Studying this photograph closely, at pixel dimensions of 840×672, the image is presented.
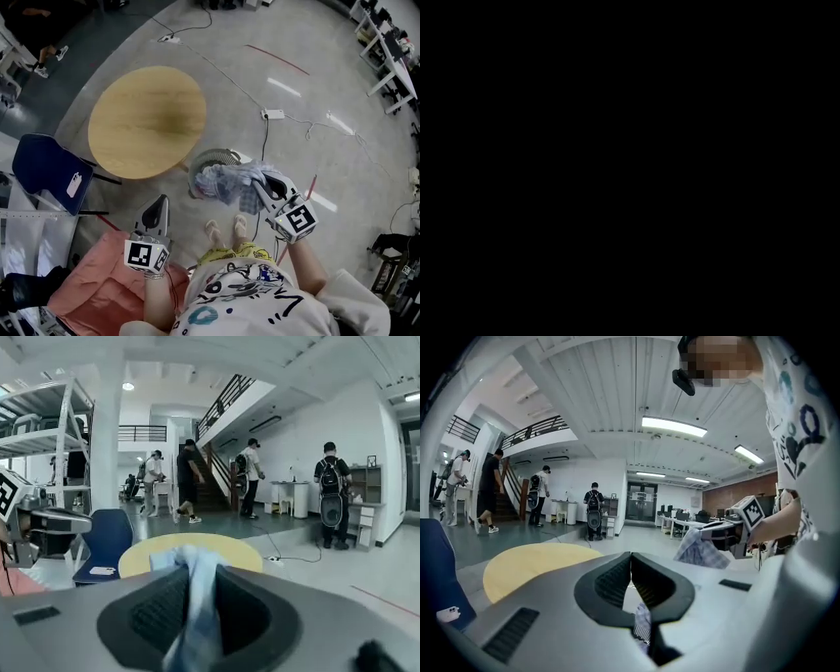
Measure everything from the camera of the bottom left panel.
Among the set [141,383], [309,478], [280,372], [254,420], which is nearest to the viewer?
[280,372]

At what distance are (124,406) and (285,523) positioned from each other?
7.704 meters

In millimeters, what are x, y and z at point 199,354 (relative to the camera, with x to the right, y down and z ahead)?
(-110, -1881, 1420)

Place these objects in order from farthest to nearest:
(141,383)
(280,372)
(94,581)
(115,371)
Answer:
(141,383), (280,372), (115,371), (94,581)

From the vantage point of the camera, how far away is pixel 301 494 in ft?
9.681

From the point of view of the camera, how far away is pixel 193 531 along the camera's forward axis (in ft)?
7.877

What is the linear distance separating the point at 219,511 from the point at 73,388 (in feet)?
11.743

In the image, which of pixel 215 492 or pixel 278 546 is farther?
pixel 215 492

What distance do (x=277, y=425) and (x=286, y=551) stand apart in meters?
3.421

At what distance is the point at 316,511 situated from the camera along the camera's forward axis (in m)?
3.043

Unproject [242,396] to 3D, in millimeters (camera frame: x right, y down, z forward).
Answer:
(806, -2522, 3089)

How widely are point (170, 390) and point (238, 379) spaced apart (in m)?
4.371

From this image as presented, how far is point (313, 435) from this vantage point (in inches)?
112.14

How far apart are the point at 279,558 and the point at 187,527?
4.959 feet

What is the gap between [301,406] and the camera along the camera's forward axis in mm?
2965

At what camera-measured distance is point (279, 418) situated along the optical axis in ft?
10.188

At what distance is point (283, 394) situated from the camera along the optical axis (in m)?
2.582

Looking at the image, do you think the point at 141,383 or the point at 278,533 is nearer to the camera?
the point at 278,533

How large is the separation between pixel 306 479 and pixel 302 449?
72.9cm

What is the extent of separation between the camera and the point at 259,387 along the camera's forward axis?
2.477m

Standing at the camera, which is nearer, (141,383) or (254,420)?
(254,420)

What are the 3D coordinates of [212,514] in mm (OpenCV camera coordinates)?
(75, 247, 3671)

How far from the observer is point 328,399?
2.253 metres
